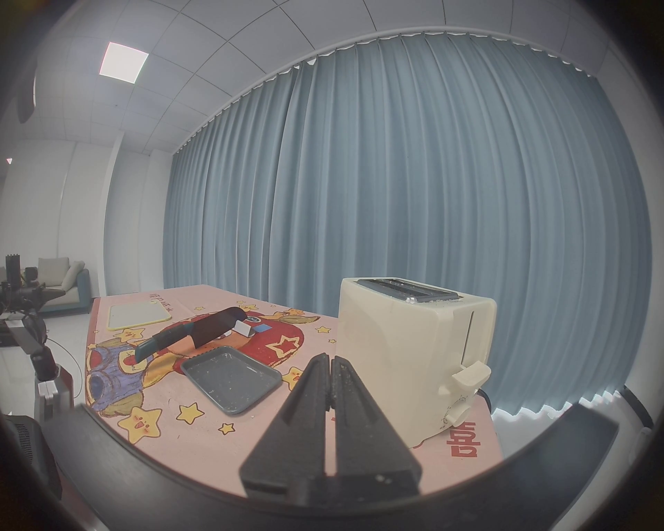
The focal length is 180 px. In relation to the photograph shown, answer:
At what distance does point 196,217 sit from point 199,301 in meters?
1.838

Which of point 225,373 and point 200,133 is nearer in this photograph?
point 225,373

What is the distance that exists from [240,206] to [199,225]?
2.764ft

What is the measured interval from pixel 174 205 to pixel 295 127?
2547mm

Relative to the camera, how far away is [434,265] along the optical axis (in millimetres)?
851

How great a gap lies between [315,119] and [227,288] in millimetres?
1659

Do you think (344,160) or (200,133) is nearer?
(344,160)

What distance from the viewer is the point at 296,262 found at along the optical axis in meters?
1.192

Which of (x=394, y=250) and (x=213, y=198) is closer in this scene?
(x=394, y=250)

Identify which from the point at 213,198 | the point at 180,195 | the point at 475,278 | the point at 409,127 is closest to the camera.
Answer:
the point at 475,278

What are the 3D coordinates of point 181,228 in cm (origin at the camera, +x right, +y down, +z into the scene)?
(-217.4, -52.8, 209.6)

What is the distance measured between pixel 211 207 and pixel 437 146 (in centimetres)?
208.1

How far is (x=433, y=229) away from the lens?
844mm

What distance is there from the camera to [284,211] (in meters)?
1.218

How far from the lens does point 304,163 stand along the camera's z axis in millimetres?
1131

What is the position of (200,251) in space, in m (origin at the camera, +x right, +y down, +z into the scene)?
(-1.547, -0.165, 1.808)

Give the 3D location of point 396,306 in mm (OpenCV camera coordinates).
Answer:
(64, 41, 172)

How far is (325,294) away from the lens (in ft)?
3.655

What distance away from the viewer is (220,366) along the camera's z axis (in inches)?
9.86

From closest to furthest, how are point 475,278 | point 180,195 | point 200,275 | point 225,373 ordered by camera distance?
1. point 225,373
2. point 475,278
3. point 200,275
4. point 180,195

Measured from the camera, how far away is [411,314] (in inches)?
6.03

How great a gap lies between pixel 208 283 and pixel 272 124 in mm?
1747

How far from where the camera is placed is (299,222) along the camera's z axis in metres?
1.173
